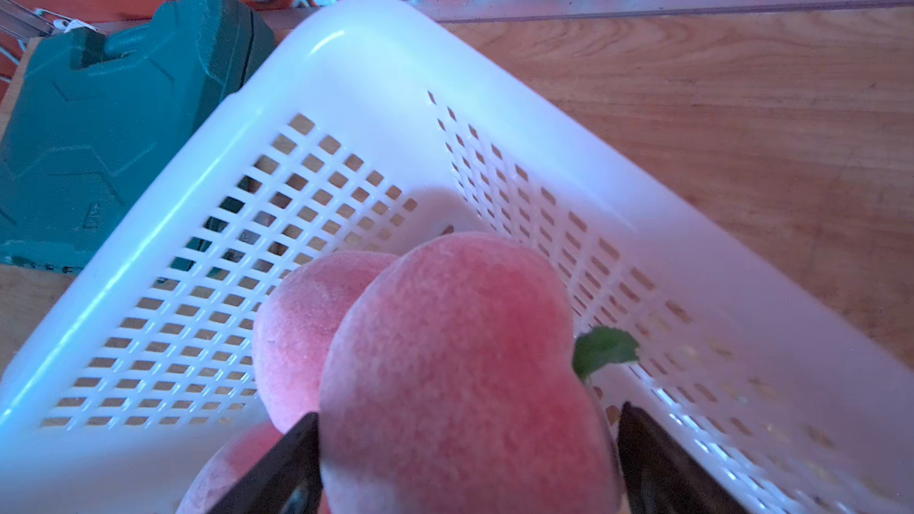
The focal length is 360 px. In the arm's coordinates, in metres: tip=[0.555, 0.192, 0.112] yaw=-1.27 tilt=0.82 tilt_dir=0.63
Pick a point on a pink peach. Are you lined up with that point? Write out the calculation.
Pink peach: at (459, 355)
Spot straight below the gripper: (475, 430)
Offset right in the image ≈ 0.008 m, ignoring height (the point only appears left of the landing spot because of the viewpoint)
Offset up in the image ≈ 0.019 m
Image right, in the arm's axes = (cos(yaw), sin(yaw)) = (cos(-1.27), sin(-1.27)) = (0.296, -0.955)
Image up, in the arm's axes = (-sin(yaw), cos(yaw)) = (0.955, 0.296)
Move = offset right × image right + offset up × image up = 0.008 × (0.296, -0.955) + 0.019 × (0.955, 0.296) = (0.021, -0.002) m
Goal = tip + move = (0.555, 0.192) + (0.021, -0.002) = (0.576, 0.190) m
Distance to move = √(0.021² + (-0.002)²) = 0.021 m
Lined up (within 0.02 m)? 0.021 ≥ 0.02, so no
